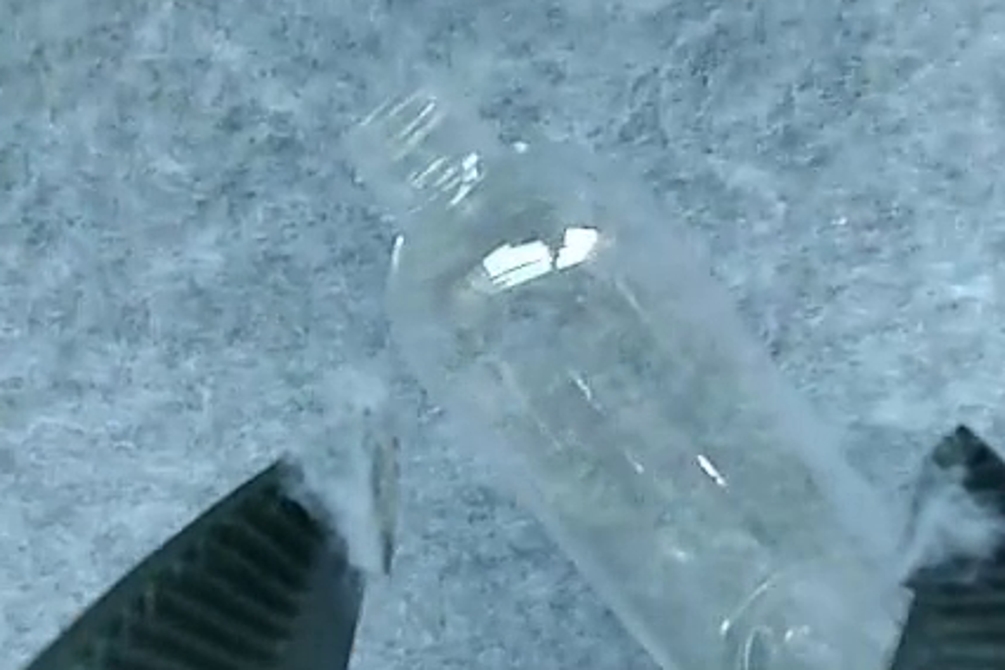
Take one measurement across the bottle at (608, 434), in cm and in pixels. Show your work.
Physical size ≈ 4.8 cm
Edge pixels: (525, 504), (742, 323)
Size in pixels = √((742 − 525)² + (504 − 323)²) = 283 px
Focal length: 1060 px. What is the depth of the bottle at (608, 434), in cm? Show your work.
Distance from the camera = focal length × physical size / size in pixels = 1060 × 4.8 / 283 = 18.0 cm
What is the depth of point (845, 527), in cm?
18.5
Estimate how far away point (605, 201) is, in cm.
17.0
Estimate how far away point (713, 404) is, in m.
0.179
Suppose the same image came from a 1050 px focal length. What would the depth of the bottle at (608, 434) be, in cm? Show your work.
Distance from the camera = focal length × physical size / size in pixels = 1050 × 4.8 / 283 = 17.8 cm
